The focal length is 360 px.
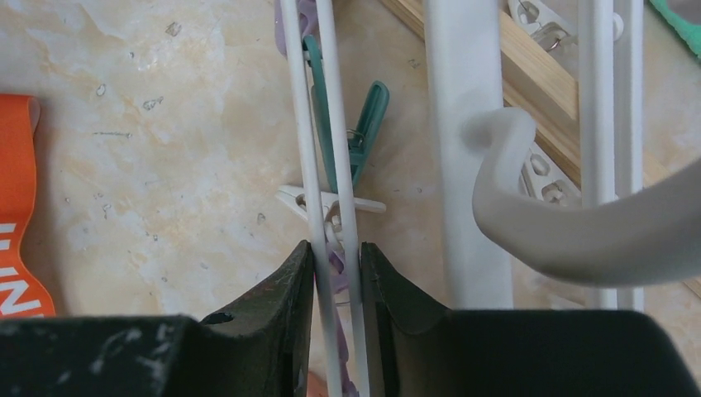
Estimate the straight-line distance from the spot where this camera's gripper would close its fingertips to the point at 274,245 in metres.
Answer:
0.05

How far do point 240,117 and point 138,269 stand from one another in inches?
3.70

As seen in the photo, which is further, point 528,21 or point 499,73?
point 528,21

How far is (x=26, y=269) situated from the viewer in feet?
0.54

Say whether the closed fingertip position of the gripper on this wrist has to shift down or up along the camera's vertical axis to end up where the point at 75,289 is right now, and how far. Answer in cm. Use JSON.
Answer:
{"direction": "down", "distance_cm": 2.5}

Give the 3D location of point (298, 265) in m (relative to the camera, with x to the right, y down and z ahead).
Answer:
(-0.017, 0.020, 0.114)

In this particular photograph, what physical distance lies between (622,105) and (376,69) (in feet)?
0.35

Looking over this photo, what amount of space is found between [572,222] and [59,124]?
0.722ft

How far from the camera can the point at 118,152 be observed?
0.585 ft

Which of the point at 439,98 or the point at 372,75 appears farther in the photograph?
the point at 372,75

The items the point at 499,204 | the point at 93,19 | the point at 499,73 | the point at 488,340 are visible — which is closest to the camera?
the point at 488,340

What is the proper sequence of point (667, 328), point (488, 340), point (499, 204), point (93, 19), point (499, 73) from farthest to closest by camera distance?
point (667, 328)
point (93, 19)
point (499, 73)
point (499, 204)
point (488, 340)

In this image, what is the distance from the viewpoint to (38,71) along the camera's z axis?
0.568ft

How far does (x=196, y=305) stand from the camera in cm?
18.6

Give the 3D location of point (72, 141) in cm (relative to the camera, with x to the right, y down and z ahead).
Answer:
(-13.9, -2.9, 17.6)

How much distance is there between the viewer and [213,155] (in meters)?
0.18

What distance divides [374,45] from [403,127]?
0.04 m

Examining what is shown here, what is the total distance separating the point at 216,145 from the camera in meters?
0.18

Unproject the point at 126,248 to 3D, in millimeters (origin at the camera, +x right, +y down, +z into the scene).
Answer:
(-115, 24, 181)

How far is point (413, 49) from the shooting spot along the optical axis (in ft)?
0.61

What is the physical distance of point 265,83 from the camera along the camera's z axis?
0.18m

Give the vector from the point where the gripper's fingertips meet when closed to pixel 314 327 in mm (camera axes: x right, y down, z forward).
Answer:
(-15, 47, 41)

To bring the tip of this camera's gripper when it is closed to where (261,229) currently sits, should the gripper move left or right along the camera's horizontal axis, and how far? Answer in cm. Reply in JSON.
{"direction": "left", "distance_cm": 4.2}

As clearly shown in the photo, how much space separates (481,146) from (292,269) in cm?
7.6

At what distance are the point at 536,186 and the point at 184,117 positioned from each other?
0.18 meters

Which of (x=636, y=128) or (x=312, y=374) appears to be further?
(x=312, y=374)

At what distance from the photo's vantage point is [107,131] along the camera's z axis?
17.7cm
